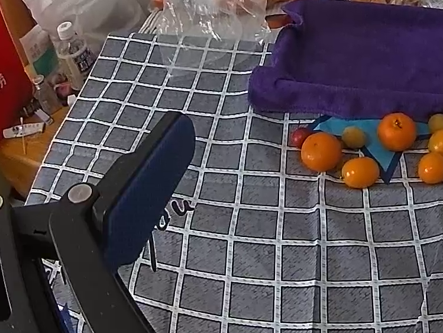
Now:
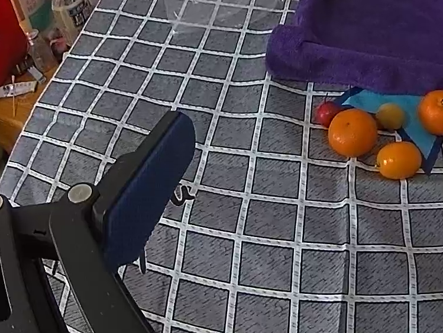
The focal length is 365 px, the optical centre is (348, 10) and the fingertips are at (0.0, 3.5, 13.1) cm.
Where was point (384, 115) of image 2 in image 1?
[348, 137]
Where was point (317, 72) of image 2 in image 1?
[291, 104]
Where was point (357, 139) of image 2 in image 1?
[323, 157]
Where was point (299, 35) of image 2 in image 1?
[274, 74]
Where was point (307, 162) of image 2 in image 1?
[285, 177]
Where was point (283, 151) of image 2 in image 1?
[264, 169]
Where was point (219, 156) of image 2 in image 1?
[213, 175]
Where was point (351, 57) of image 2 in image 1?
[319, 90]
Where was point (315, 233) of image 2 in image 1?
[292, 232]
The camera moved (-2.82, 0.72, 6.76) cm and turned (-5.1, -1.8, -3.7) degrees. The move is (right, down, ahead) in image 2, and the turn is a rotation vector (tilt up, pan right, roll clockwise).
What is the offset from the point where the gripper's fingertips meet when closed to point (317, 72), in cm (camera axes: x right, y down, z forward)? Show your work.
Match in image 1: (291, 104)
Lens distortion: too large to triangulate
Depth: about 35.1 cm
Right of the camera = (x - centre x) * depth / focal length = (317 - 348) * 35.1 / 365 = -3.0 cm
Down from the camera = (y - centre y) * depth / focal length = (72 - 10) * 35.1 / 365 = 6.0 cm
From the fingertips = (right, down, depth) - fingertips = (-3.0, 6.0, 35.1) - (0.0, 3.5, 13.1) = (-3.0, 2.5, 22.0) cm
Is that point where the fingertips would close? no
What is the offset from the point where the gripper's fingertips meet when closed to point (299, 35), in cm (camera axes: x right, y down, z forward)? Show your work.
Match in image 1: (274, 74)
Lens distortion: too large to triangulate
Depth: about 34.8 cm
Right of the camera = (x - centre x) * depth / focal length = (299 - 348) * 34.8 / 365 = -4.7 cm
Down from the camera = (y - centre y) * depth / focal length = (35 - 10) * 34.8 / 365 = 2.4 cm
From the fingertips = (right, down, depth) - fingertips = (-4.7, 2.4, 34.8) - (0.0, 3.5, 13.1) = (-4.7, -1.1, 21.7) cm
Is that point where the fingertips would close? no
